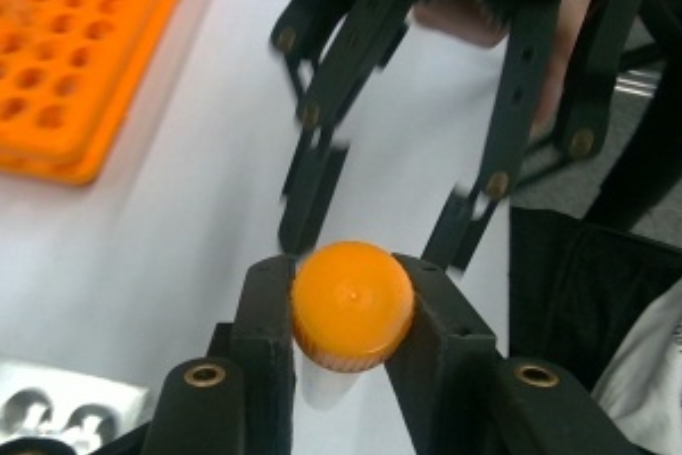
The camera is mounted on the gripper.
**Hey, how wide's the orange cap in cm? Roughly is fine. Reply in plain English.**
Looks like 2 centimeters.

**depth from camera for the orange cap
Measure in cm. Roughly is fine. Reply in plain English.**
It's 9 centimeters away.

